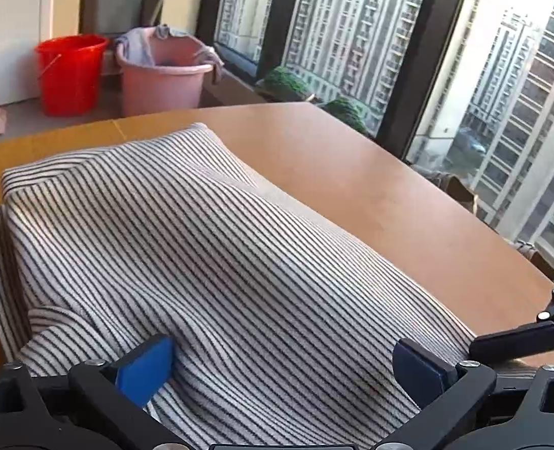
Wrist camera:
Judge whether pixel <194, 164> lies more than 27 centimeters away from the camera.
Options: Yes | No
No

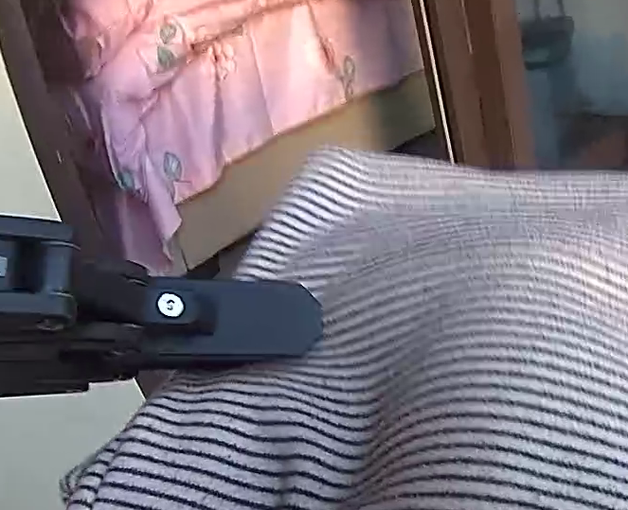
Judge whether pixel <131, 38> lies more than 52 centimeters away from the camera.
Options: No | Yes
Yes

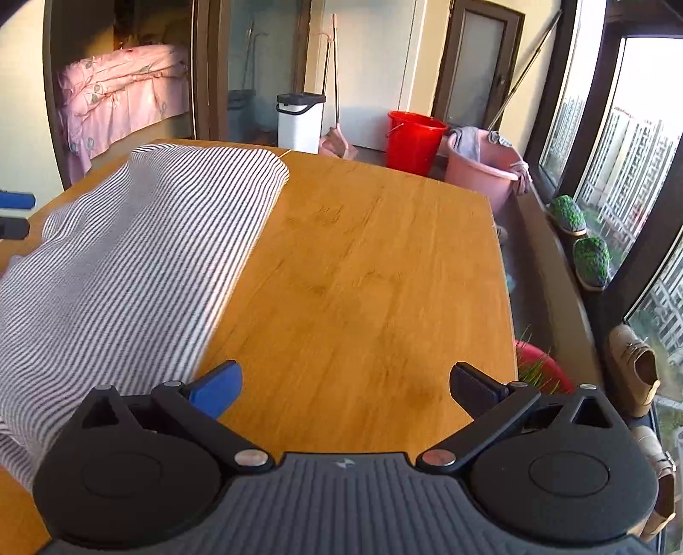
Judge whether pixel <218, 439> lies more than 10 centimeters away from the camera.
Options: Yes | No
No

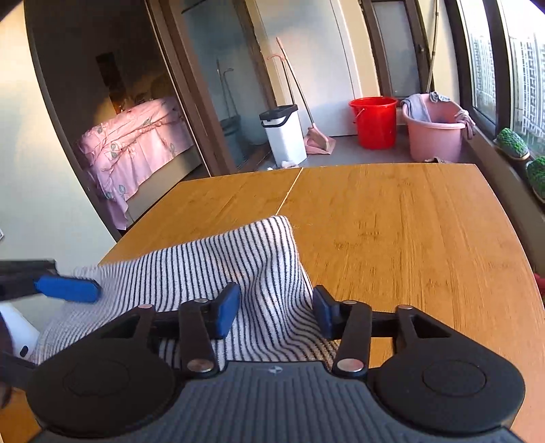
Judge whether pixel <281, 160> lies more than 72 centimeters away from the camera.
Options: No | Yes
Yes

